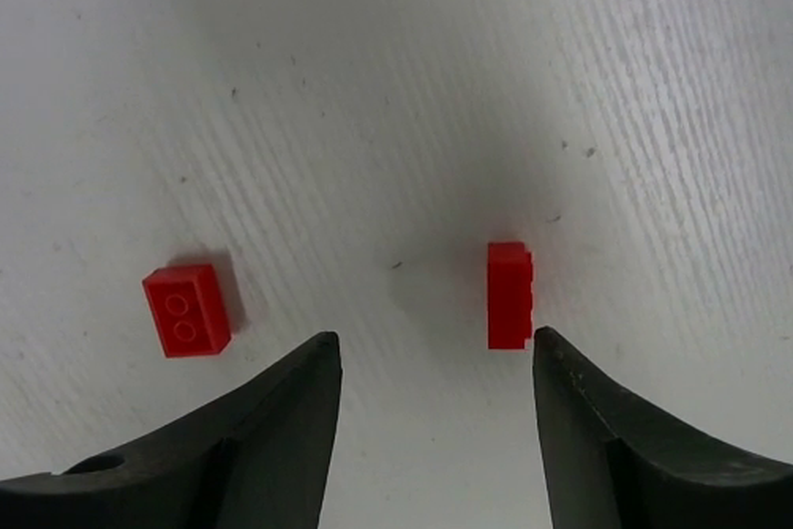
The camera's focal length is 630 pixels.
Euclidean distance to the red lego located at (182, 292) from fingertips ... 71 mm
